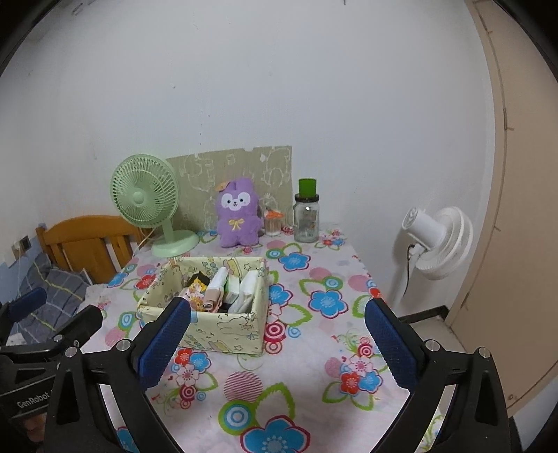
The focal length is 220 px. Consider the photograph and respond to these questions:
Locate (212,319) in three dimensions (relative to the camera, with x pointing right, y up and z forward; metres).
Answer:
(-0.087, -0.109, 0.266)

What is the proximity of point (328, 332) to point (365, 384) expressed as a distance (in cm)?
11.9

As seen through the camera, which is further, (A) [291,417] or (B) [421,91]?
(B) [421,91]

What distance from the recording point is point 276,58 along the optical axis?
0.511 meters

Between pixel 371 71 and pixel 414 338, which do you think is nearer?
pixel 414 338

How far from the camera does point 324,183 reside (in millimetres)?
711

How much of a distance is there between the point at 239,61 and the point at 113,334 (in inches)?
32.53

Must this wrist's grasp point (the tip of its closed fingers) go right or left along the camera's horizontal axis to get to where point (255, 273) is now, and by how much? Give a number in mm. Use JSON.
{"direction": "left", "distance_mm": 40}

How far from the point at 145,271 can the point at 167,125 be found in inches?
19.11

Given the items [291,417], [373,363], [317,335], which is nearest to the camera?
[291,417]

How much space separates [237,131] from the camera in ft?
2.052

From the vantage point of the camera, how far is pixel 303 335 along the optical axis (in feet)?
1.124

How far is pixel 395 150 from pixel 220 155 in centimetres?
62.4

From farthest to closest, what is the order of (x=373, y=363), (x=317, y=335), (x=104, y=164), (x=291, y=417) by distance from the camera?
(x=104, y=164)
(x=317, y=335)
(x=373, y=363)
(x=291, y=417)

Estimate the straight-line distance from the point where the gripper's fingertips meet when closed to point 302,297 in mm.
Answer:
316

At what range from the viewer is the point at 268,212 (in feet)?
2.195

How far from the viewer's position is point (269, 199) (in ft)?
2.400

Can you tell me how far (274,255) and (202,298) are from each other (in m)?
0.278

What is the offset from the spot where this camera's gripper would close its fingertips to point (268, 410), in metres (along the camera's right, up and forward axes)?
(-0.013, -0.194, 0.092)

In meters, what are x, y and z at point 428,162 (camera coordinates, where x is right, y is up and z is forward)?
(0.610, 0.308, 0.670)

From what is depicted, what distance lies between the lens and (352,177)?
0.703 m

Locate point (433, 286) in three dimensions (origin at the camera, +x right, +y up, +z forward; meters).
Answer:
(0.897, -0.272, 0.977)

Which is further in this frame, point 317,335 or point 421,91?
point 421,91

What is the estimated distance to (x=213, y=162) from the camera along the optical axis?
0.667 meters

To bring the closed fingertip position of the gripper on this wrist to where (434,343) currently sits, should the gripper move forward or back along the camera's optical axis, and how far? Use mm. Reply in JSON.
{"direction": "back", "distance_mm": 67}

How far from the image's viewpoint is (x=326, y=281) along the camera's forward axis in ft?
1.559

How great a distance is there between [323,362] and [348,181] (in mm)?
602
